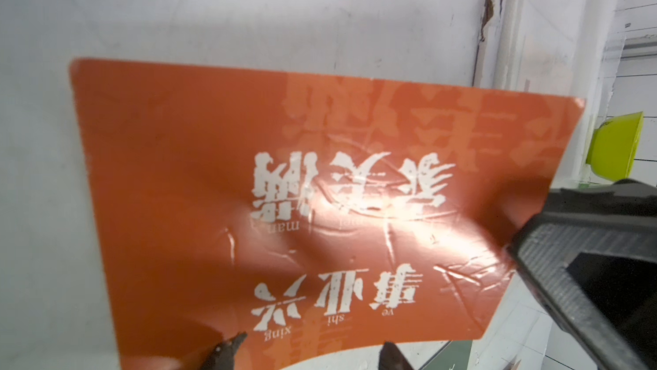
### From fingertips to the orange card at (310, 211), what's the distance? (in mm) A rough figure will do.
45 millimetres

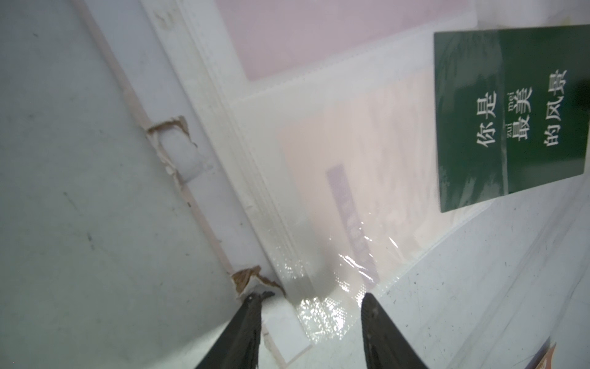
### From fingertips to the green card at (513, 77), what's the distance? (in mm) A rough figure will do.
180 millimetres

